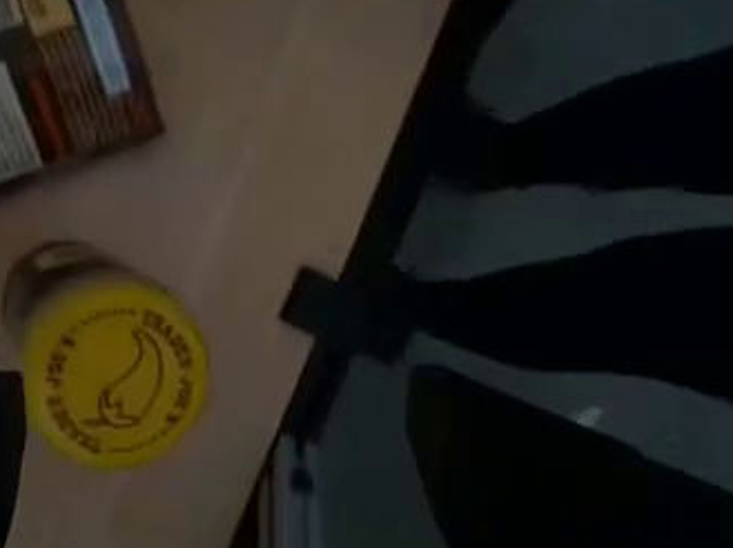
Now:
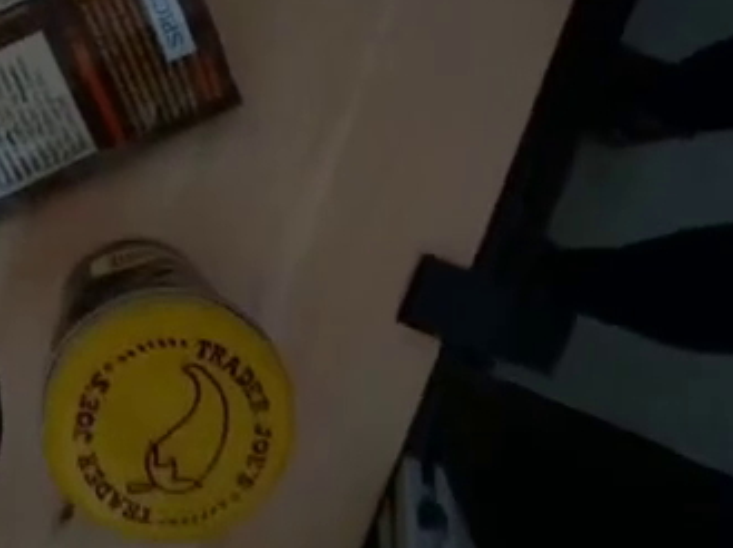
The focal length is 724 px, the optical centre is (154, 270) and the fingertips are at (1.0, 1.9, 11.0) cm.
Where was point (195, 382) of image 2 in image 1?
[140, 342]
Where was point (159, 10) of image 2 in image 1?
[103, 53]
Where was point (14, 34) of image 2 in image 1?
out of view
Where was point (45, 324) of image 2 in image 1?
out of view
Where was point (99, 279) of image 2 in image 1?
[49, 269]
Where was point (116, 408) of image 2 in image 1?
[79, 361]
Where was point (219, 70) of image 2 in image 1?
[149, 105]
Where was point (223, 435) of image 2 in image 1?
[158, 384]
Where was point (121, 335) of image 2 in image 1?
[84, 305]
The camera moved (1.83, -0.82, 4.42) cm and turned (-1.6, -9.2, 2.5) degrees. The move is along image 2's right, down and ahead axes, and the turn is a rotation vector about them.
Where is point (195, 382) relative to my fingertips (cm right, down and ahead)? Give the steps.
Match in image 1: (140, 342)
Lens distortion: small
Corrected for the turn = (140, 342) rotated by (1.6, 9.2, -2.5) degrees = (260, 320)
Disparity in x = 260 - 195 = 65 px
Pixels from centre = 260 - 154 = 106 px
Depth = (focal length * move right - pixels from centre * move ahead) / disparity = (724 * 1.83 - 106 * 4.42) / 65 = (1324.92 - 468.52) / 65 = 856.4 / 65 = 13.2 cm
Right of the camera = (x - centre x) * depth / focal length = (195 - 154) * 13.2 / 724 = 0.7 cm
Down from the camera = (y - centre y) * depth / focal length = (382 - 270) * 13.2 / 724 = 2.0 cm
From the fingertips = (right, down, depth) - fingertips = (0.7, 2.0, 13.2) - (1.0, 1.9, 11.0) = (-0.3, 0.1, 2.2) cm
Between the fingers? no
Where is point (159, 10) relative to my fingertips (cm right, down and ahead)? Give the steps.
Match in image 1: (103, 53)
Lens distortion: small
Corrected for the turn = (103, 53) rotated by (1.6, 9.2, -2.5) degrees = (210, 31)
Disparity in x = 210 - 159 = 51 px
Pixels from centre = 210 - 154 = 56 px
Depth = (focal length * move right - pixels from centre * move ahead) / disparity = (724 * 1.83 - 56 * 4.42) / 51 = (1324.92 - 247.52) / 51 = 1077.4 / 51 = 21.1 cm
Right of the camera = (x - centre x) * depth / focal length = (159 - 154) * 21.1 / 724 = 0.1 cm
Down from the camera = (y - centre y) * depth / focal length = (10 - 270) * 21.1 / 724 = -7.6 cm
From the fingertips = (right, down, depth) - fingertips = (0.1, -7.6, 21.1) - (1.0, 1.9, 11.0) = (-0.9, -9.5, 10.1) cm
Between the fingers? no
